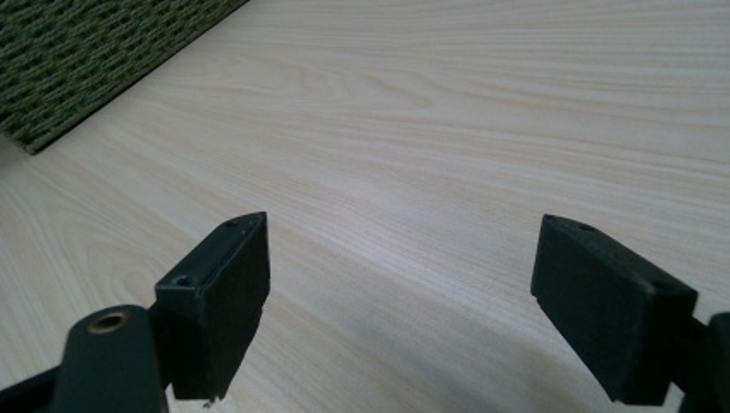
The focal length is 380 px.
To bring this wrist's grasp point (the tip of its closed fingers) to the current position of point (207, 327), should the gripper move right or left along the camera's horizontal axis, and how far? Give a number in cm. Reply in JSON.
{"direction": "left", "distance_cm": 3.6}

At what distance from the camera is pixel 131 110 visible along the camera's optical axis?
0.35 metres

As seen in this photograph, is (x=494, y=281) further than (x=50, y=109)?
No

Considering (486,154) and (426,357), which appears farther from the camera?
(486,154)

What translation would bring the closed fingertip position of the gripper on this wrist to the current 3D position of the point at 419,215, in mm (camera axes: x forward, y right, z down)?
(53, 15, -2)

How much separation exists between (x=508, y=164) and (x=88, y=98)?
0.40 m

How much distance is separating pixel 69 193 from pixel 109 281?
127mm

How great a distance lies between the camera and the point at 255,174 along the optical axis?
223mm

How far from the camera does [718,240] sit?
0.12 m

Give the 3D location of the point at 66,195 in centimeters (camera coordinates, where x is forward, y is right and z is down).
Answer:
(28.3, -22.7, -0.8)

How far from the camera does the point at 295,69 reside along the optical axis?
295 millimetres

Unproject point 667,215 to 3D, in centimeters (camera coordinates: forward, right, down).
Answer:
(13.0, 10.6, 0.3)

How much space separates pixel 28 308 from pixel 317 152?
18.5cm

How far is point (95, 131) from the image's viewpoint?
34.5 centimetres

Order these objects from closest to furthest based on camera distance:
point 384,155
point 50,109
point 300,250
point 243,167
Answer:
point 300,250
point 384,155
point 243,167
point 50,109

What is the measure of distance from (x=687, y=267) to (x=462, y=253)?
0.07 metres

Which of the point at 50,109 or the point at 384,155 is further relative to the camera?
the point at 50,109

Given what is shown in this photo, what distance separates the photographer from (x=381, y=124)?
21.5 centimetres

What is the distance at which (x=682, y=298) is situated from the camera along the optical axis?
0.06m

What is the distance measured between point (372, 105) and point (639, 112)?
13.5 centimetres

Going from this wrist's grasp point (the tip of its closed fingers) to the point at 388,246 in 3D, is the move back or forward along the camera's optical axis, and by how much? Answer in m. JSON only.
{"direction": "forward", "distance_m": 0.047}

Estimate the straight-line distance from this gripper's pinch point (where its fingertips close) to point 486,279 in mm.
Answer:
48

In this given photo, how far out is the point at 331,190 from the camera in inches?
7.62

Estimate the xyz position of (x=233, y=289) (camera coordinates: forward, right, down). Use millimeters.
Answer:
(74, -26, 17)

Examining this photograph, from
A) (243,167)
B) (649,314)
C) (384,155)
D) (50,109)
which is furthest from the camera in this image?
(50,109)

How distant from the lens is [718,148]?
140mm

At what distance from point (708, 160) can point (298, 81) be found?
240mm
